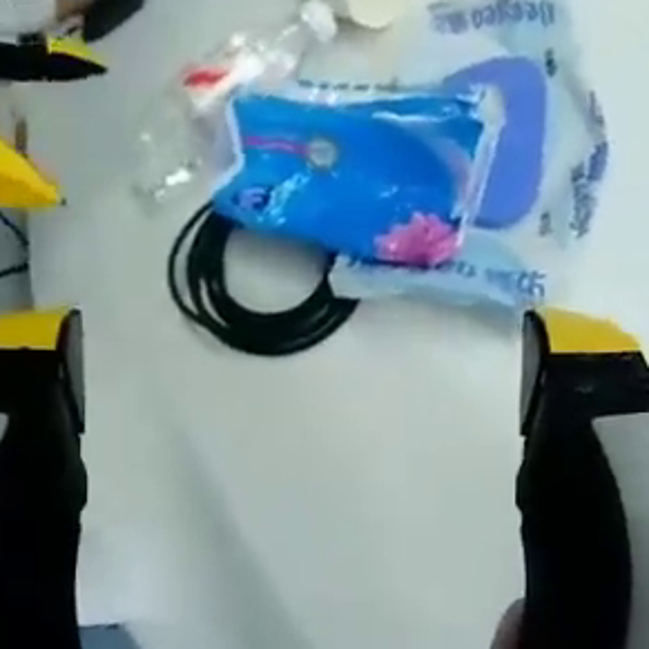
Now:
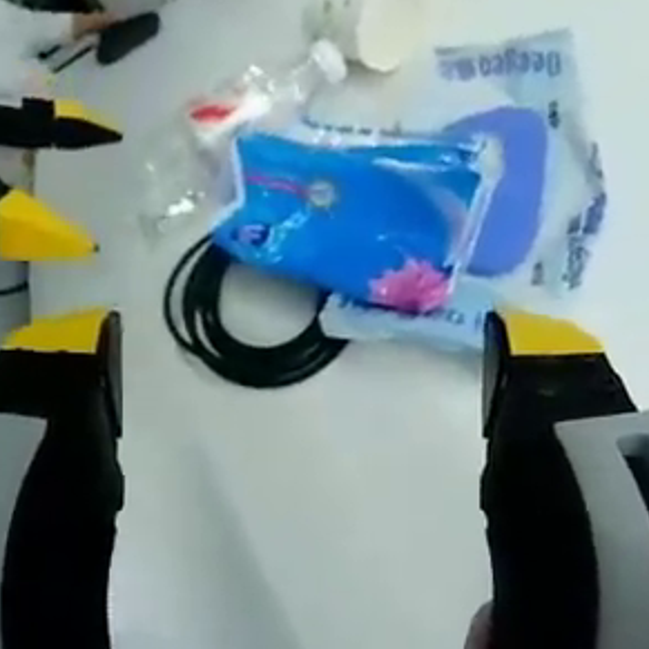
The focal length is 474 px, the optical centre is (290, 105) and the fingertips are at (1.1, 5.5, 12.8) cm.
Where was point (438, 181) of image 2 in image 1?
[440, 131]
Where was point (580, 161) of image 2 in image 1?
[580, 110]
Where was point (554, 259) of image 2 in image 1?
[560, 208]
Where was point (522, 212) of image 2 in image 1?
[526, 163]
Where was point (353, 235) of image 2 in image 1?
[356, 193]
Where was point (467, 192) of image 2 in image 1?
[470, 141]
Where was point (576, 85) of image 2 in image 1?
[571, 35]
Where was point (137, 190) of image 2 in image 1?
[133, 162]
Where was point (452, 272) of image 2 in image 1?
[460, 224]
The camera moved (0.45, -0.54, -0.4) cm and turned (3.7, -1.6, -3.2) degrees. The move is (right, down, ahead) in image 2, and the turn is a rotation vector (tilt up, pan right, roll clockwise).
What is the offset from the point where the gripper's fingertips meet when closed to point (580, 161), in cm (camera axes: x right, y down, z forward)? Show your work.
Match in image 1: (580, 110)
Lens distortion: too large to triangulate
Depth by eye ≈ 22.1 cm
Right of the camera ≈ 15.8 cm
Down from the camera ≈ 3.0 cm
From the fingertips = (right, down, depth) - fingertips = (15.8, 3.0, 22.1) - (1.1, 5.5, 12.8) = (14.7, -2.5, 9.3) cm
Between the fingers? no
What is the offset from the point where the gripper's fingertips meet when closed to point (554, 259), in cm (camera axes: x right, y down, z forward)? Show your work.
Match in image 1: (560, 208)
Lens distortion: too large to triangulate
Depth by eye ≈ 18.9 cm
Right of the camera ≈ 12.4 cm
Down from the camera ≈ 7.2 cm
From the fingertips = (right, down, depth) - fingertips = (12.4, 7.2, 18.9) - (1.1, 5.5, 12.8) = (11.3, 1.7, 6.1) cm
Between the fingers? no
